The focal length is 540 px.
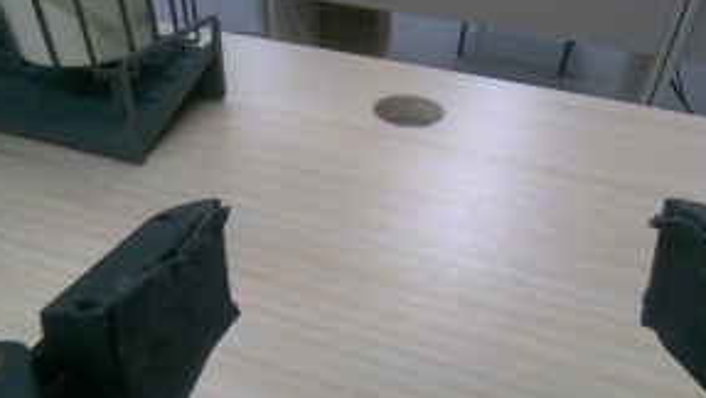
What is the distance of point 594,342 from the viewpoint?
215 millimetres

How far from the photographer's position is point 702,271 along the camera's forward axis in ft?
0.27

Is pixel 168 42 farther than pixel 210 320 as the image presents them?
Yes

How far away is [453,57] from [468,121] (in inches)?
76.59

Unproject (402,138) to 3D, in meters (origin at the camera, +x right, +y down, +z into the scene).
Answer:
(0.033, -0.039, 0.348)

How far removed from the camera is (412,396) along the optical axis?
0.638 feet

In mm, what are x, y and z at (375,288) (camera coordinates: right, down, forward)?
(10, 40, 238)

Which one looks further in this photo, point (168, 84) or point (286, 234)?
point (168, 84)

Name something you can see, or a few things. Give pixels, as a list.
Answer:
- basket (52, 79)

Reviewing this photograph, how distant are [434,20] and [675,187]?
2.41m

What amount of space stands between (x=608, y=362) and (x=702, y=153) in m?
0.21

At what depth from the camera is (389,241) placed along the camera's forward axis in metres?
0.26

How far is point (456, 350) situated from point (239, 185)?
0.15 metres

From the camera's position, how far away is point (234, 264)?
0.819ft

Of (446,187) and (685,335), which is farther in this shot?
(446,187)

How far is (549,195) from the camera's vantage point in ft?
0.98

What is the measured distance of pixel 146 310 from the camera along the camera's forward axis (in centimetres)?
7.1

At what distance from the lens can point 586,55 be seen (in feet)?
7.45
